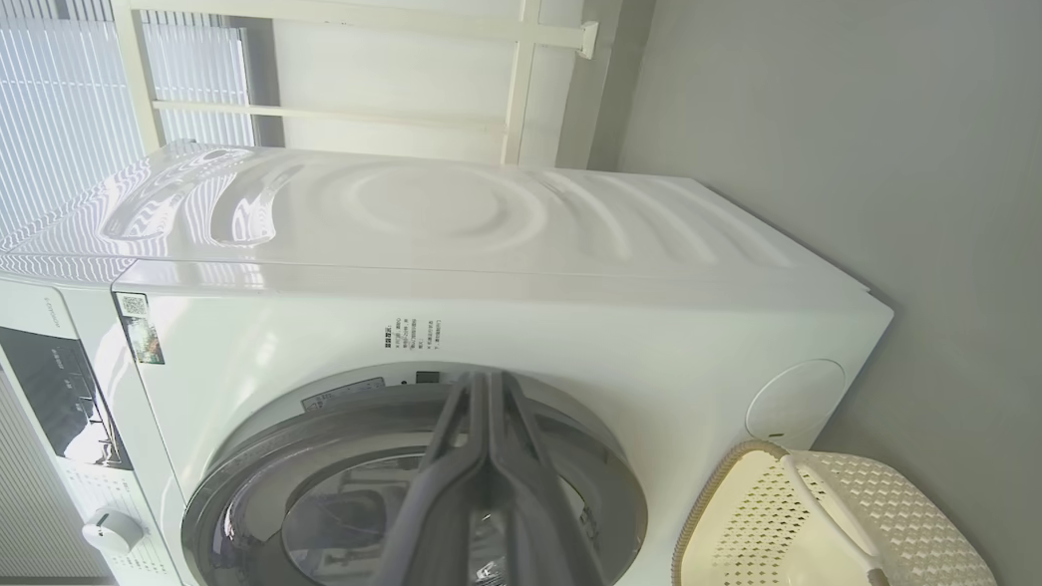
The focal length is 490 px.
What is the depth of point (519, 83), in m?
1.149
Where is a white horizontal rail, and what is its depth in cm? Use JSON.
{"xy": [215, 3], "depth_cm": 104.8}
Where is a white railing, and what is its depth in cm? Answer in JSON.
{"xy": [521, 30], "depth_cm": 109.3}
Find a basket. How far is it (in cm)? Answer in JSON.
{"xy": [831, 576], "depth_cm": 54.3}
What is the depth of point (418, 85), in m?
1.186
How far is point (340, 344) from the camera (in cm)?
40.6
